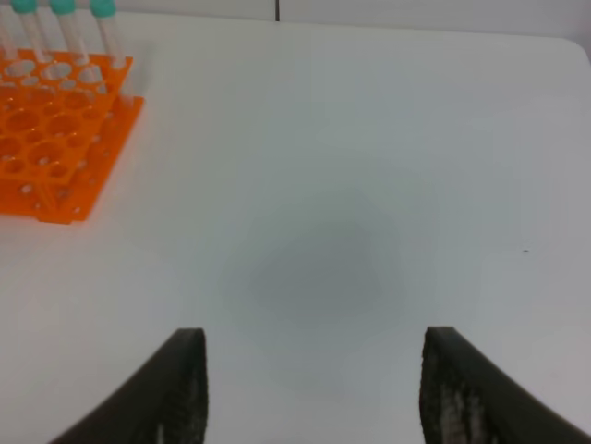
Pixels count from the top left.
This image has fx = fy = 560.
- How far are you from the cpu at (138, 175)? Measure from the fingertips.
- I can't see the cpu here.
- Left or right: where is the tubes at (104, 31) relative to the jaws?
- Confirmed: left.
- Where in the image do you see the rack, and how far from the camera (in millimetres)?
- (55, 139), 446 millimetres
